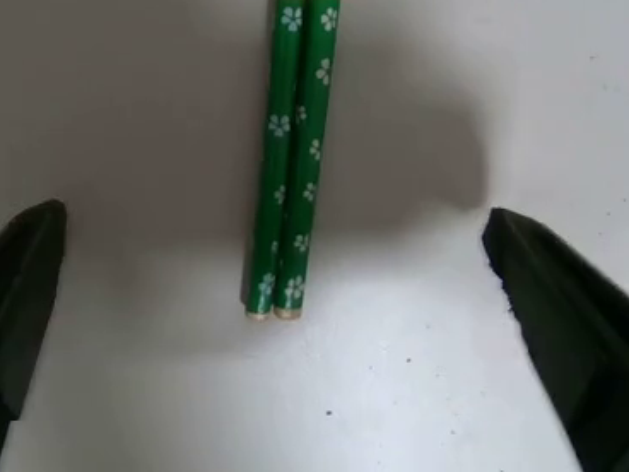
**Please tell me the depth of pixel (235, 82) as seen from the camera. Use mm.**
123

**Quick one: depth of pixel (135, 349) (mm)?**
140

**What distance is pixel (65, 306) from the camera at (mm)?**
133

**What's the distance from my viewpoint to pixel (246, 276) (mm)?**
138

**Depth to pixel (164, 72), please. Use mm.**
120

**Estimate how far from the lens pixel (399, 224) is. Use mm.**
141

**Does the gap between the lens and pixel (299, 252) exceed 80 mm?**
Yes.

